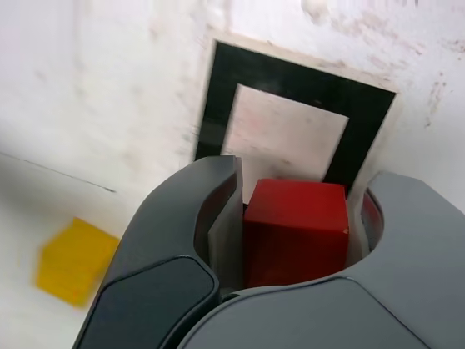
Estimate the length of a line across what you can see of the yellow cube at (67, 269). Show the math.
True size ≈ 5.5 cm
Edge pixels: (54, 296), (91, 225)
Apparent size = √((91 − 54)² + (296 − 225)²) = 80 px
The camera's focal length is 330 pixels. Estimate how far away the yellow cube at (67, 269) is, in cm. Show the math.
Distance = focal length × true size / apparent size = 330 × 5.5 / 80 = 22.7 cm
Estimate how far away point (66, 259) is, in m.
0.222
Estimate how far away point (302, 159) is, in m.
0.190
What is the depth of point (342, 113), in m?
0.174
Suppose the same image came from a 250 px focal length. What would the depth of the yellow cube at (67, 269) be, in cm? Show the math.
Distance = focal length × true size / apparent size = 250 × 5.5 / 80 = 17.2 cm
